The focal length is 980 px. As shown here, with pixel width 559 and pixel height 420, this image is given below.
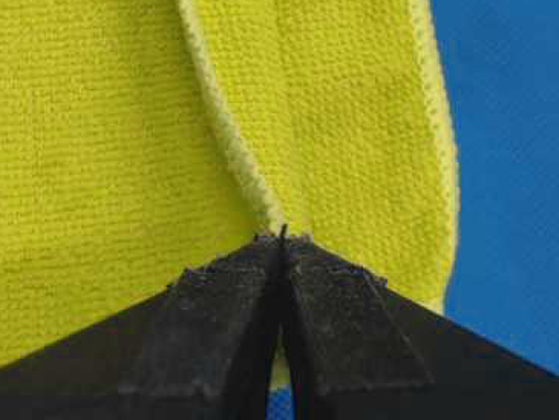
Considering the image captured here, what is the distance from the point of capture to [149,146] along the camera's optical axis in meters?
0.20

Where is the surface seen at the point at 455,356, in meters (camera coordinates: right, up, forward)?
(0.019, -0.016, 0.103)

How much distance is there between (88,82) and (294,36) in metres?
0.04

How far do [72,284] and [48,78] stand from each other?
0.139 feet

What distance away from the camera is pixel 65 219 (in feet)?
0.63

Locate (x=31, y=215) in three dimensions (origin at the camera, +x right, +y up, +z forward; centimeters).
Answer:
(-4.9, -0.1, 19.3)

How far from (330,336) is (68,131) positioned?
4.00 inches

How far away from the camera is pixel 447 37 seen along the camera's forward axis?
22.2 cm

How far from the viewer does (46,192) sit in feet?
0.64

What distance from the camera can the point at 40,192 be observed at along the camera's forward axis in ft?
0.64

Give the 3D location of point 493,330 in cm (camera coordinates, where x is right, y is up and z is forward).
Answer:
(4.6, -2.6, 20.9)

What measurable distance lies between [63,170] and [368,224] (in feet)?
0.20

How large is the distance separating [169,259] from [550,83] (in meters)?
0.10

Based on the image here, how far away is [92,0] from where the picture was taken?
201 mm

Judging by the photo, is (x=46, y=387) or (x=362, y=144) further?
(x=362, y=144)

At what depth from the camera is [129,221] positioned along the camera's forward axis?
19.4 cm

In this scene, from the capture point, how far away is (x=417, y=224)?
185 mm

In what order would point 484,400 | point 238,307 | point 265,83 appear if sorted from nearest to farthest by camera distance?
point 484,400
point 238,307
point 265,83

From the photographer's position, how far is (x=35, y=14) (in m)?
0.20

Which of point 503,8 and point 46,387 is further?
point 503,8

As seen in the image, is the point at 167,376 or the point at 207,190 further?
the point at 207,190

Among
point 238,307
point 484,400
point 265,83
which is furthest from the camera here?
point 265,83
